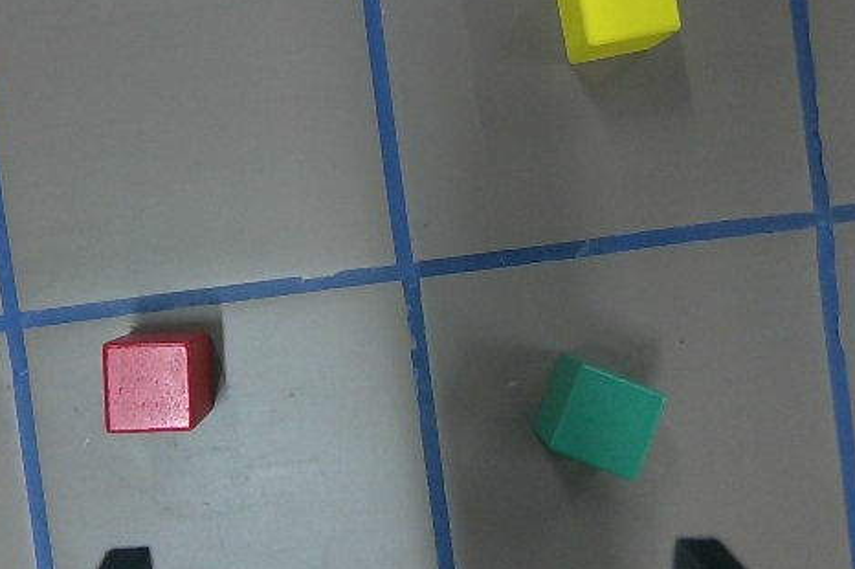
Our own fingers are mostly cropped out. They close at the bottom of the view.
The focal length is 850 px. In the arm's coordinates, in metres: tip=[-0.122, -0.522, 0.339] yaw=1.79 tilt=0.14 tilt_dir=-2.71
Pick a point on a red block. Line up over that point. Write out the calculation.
Red block: at (158, 373)
Where the gripper would land: (386, 368)
Offset right in the picture ≈ -0.122 m
Offset up in the picture ≈ 0.006 m
Picture right, in the arm's axes = (cos(yaw), sin(yaw)) = (cos(1.79), sin(1.79)) = (-0.217, 0.976)
Picture up, in the arm's axes = (-sin(yaw), cos(yaw)) = (-0.976, -0.217)
Move = offset right × picture right + offset up × picture up = -0.122 × (-0.217, 0.976) + 0.006 × (-0.976, -0.217) = (0.021, -0.120) m
Goal = tip + move = (-0.122, -0.522) + (0.021, -0.120) = (-0.101, -0.642) m
Length of the move = √(0.021² + (-0.120)²) = 0.122 m
Lined up to begin with (within 0.02 m)? 0.122 ≥ 0.02, so no
